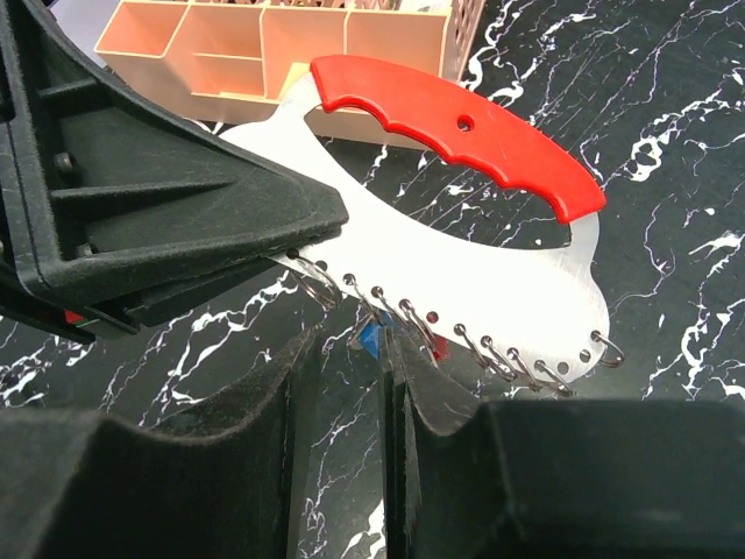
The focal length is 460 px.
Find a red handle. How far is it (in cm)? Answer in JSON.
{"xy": [472, 133], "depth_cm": 15.9}
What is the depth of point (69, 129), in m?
0.135
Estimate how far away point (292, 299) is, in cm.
39.1
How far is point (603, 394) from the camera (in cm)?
31.5
